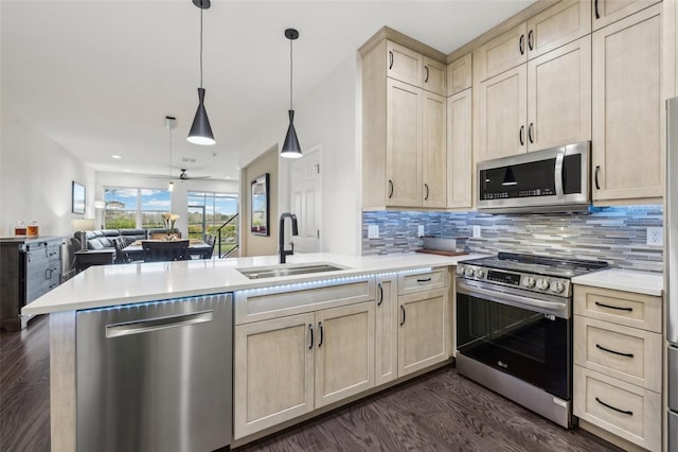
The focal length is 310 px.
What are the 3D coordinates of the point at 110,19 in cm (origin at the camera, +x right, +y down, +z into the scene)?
(-175, -158, 236)

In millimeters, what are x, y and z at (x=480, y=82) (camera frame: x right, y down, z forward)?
(1201, -1219, 2621)

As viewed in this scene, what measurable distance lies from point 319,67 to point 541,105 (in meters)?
1.98

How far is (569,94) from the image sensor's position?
6.82 ft

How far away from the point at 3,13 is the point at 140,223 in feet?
28.4

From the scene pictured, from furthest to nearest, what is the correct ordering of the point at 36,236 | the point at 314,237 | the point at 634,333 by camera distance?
the point at 36,236 → the point at 314,237 → the point at 634,333

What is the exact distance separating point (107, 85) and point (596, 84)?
4572 mm

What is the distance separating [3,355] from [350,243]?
328 cm

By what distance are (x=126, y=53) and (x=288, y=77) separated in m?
1.49

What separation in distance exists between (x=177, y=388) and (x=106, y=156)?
7.95 metres

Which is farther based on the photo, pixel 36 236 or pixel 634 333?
pixel 36 236

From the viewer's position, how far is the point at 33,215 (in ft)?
16.5

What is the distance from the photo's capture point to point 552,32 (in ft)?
7.09

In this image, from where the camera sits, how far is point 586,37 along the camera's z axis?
78.2 inches

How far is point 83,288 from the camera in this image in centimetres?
145

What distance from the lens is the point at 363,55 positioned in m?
2.76

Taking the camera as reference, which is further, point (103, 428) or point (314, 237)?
point (314, 237)

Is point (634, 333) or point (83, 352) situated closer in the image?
point (83, 352)

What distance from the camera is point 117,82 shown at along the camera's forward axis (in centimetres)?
342

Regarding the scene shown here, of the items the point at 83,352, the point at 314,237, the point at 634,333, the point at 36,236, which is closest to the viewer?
the point at 83,352

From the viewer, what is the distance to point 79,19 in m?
2.36

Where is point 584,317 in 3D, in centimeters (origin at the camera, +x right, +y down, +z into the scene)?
(140, 52, 176)

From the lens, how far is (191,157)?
24.2ft
